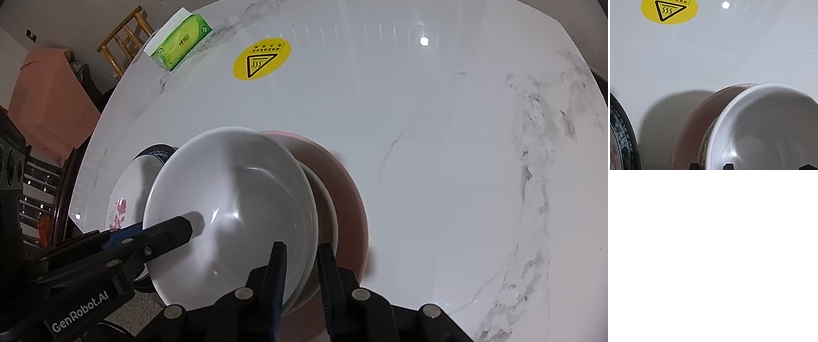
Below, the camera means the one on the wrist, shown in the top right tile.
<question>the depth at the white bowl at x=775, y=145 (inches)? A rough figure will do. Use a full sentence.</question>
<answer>The white bowl at x=775, y=145 is at a depth of 6 inches.</answer>
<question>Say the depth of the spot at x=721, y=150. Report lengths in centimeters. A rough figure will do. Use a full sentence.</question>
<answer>Seen from the camera, the spot at x=721, y=150 lies at a depth of 14 centimeters.</answer>
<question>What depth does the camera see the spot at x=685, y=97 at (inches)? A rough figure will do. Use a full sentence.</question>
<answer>The spot at x=685, y=97 appears at a camera distance of 9 inches.</answer>
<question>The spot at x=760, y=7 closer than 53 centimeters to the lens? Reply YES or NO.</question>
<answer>YES</answer>
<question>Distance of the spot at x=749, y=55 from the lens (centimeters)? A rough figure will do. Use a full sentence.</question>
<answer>Seen from the camera, the spot at x=749, y=55 lies at a depth of 30 centimeters.</answer>
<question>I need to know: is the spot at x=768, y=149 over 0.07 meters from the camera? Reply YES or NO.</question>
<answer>YES</answer>
